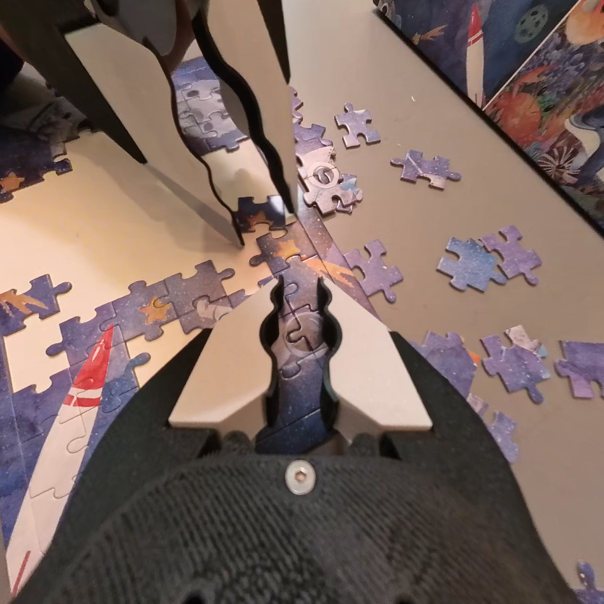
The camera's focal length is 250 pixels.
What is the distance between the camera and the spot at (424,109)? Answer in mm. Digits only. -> 203
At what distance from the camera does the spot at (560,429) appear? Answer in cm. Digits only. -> 13.8
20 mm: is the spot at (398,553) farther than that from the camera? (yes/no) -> Yes
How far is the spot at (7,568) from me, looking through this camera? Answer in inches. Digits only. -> 4.6
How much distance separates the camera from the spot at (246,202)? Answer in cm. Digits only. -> 17.6
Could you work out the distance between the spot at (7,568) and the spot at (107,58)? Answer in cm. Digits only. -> 22.3
